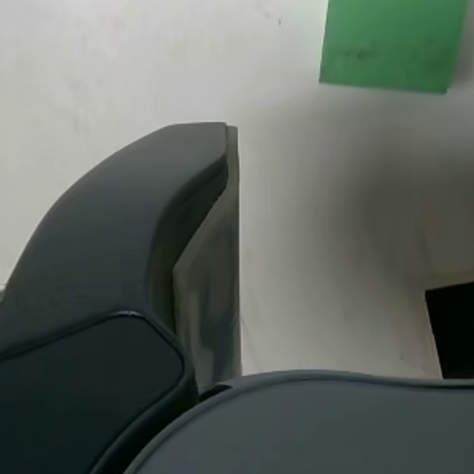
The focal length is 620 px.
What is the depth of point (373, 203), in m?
0.25
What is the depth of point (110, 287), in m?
0.08
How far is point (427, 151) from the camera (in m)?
0.24
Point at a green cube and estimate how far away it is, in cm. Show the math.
Pixel: (398, 5)
Endpoints: (327, 15), (461, 27)
Apparent size = √((461 − 327)² + (27 − 15)²) = 135 px
Real size ≈ 4.0 cm
Depth = focal length × real size ÷ apparent size = 620 × 4.0 ÷ 135 = 18.4 cm
